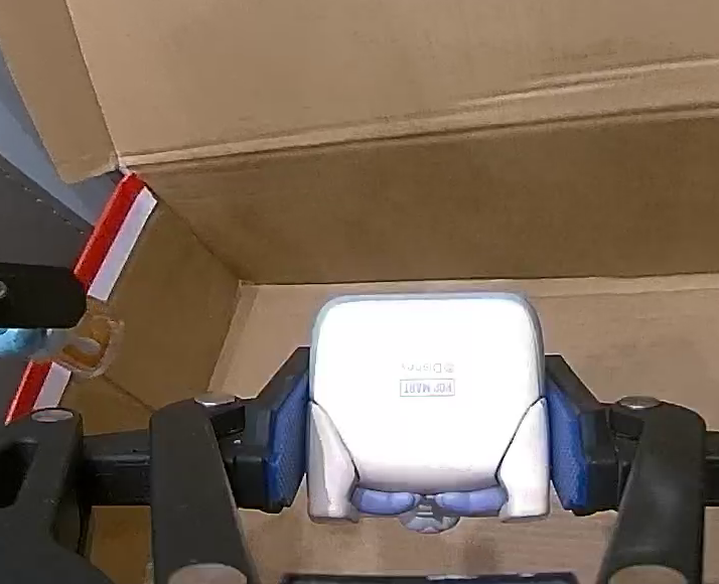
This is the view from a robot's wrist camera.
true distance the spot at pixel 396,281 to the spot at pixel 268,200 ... 3.0 inches.
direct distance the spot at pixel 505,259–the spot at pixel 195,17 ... 6.3 inches.
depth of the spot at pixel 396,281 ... 14.0 inches.
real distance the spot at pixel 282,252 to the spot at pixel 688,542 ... 12.1 inches.
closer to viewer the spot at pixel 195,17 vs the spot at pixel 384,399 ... The spot at pixel 384,399.
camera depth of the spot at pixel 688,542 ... 2.5 inches.
